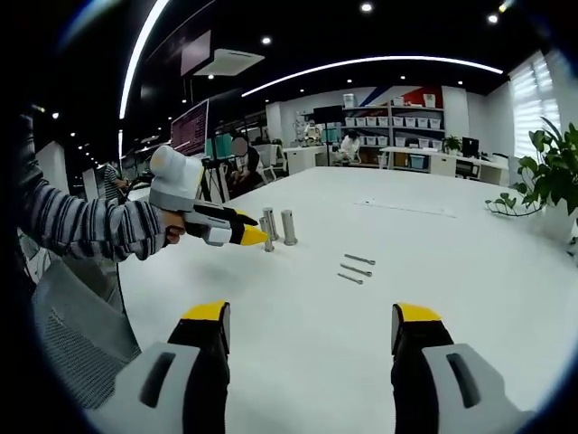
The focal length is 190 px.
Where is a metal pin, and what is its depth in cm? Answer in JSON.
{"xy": [285, 214], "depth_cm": 33.4}
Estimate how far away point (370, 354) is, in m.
0.14
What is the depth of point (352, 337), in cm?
16.6
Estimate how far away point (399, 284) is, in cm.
22.5
